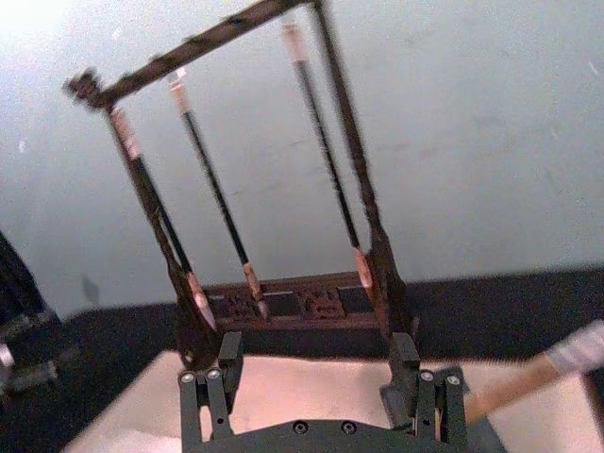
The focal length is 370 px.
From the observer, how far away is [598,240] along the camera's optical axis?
398mm

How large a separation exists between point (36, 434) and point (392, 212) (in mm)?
528

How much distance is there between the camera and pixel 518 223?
0.423 metres

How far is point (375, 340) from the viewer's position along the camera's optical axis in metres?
0.408

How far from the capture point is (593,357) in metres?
0.177

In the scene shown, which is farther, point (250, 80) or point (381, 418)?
point (250, 80)

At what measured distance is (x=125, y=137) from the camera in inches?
14.67

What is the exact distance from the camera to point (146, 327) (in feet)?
2.145

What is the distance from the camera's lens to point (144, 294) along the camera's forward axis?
0.759 m

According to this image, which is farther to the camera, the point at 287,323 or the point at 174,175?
the point at 174,175

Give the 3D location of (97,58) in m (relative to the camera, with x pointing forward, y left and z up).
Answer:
(0.557, 0.306, 0.254)

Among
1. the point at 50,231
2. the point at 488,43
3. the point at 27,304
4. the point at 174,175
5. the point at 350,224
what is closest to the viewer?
the point at 350,224

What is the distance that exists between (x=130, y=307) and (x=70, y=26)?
1.709ft

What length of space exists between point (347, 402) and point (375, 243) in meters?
0.153

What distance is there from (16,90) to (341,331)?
2.283ft

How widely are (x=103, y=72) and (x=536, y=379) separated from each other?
64.7 cm

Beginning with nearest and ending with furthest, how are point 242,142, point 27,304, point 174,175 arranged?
point 242,142 < point 174,175 < point 27,304

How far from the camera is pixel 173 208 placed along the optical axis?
626mm

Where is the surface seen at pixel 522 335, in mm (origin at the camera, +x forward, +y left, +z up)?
(346, -209, -102)

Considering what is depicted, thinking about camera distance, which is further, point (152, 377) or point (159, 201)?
point (152, 377)

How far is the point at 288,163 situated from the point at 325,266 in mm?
162

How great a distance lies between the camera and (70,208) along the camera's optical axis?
2.412 ft

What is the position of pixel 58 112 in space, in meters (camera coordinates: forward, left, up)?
(0.637, 0.417, 0.197)
